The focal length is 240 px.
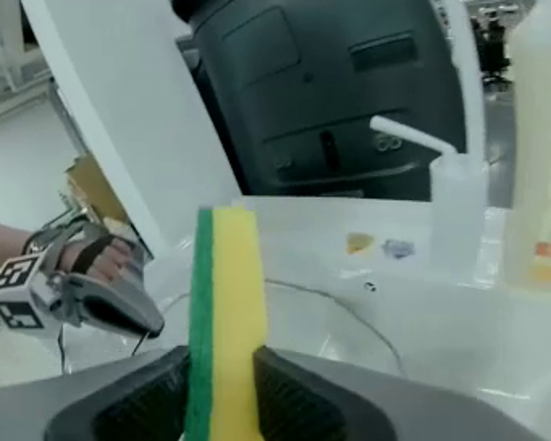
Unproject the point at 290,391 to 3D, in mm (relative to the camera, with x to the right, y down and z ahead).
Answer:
(7, 60, 76)

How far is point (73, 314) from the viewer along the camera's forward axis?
22.3cm

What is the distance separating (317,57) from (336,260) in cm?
37.5

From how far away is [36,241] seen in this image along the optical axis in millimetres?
226

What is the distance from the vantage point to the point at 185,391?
84 mm

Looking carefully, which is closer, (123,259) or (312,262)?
(123,259)

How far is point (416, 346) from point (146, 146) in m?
0.57

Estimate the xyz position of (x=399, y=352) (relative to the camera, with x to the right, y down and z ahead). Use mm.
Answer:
(178, 178, 306)

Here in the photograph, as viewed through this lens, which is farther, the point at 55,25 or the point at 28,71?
the point at 28,71

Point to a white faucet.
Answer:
(456, 220)

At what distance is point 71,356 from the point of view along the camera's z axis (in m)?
0.25

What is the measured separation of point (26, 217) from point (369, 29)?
369.1 centimetres

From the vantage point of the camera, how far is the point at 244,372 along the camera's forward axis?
94 millimetres

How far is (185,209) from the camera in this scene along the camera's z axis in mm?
516

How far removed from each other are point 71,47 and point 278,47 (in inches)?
16.00

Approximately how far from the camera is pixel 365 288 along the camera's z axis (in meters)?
0.32

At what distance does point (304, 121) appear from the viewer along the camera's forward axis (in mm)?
510

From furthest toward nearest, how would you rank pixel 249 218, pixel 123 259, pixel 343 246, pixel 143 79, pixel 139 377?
1. pixel 143 79
2. pixel 343 246
3. pixel 123 259
4. pixel 249 218
5. pixel 139 377
